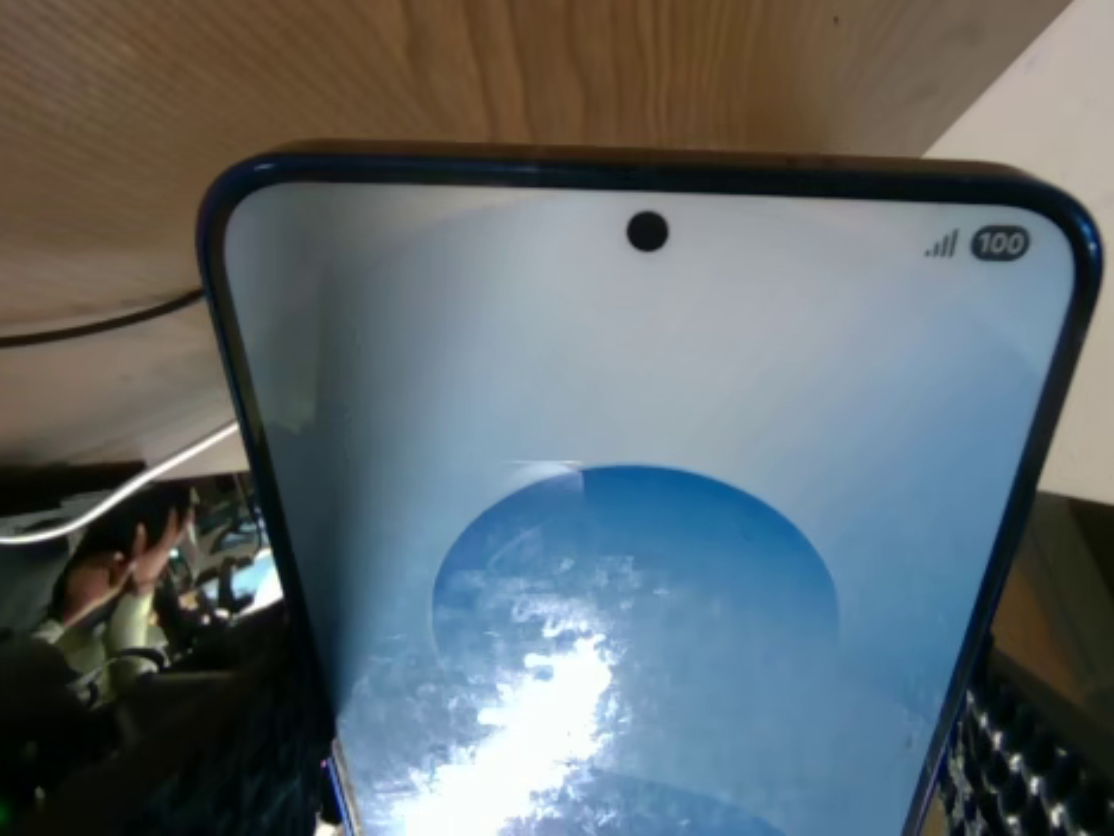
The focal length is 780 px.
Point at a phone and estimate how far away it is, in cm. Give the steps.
Pixel: (652, 385)
Edges: (260, 489), (1032, 489)
Span in pixels = 1032 - 260 = 772 px
Real span ≈ 7.4 cm
Depth = focal length * real span / span in pixels = 780 * 7.4 / 772 = 7.5 cm
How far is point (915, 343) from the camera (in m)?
0.066
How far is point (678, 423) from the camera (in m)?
0.070
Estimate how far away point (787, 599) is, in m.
0.079
